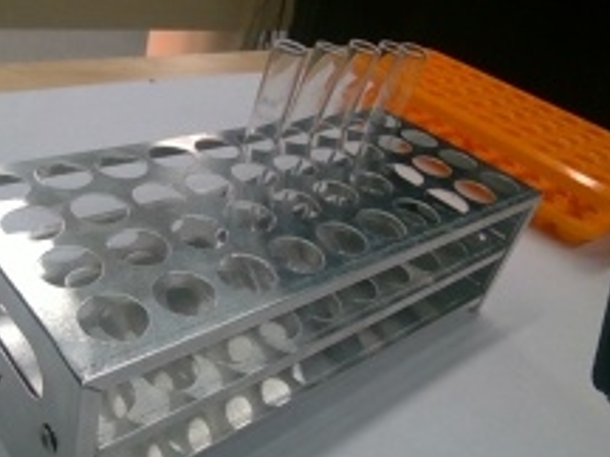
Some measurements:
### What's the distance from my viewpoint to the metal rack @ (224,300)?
roughly 176mm

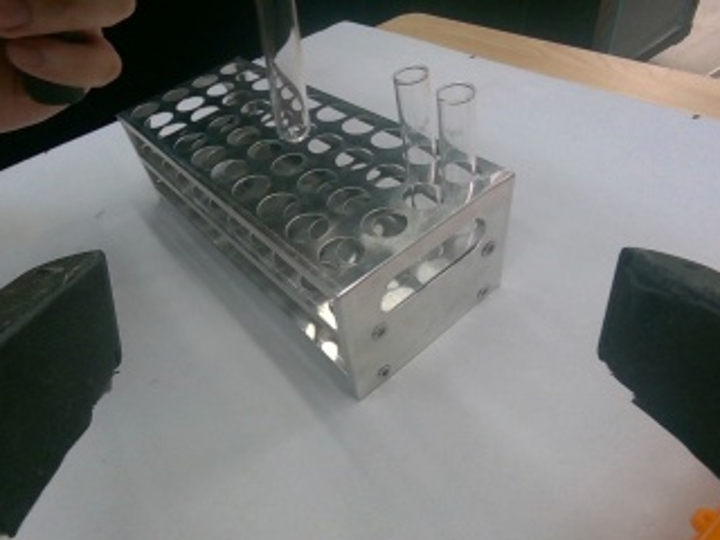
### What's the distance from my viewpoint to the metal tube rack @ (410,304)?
roughly 216mm

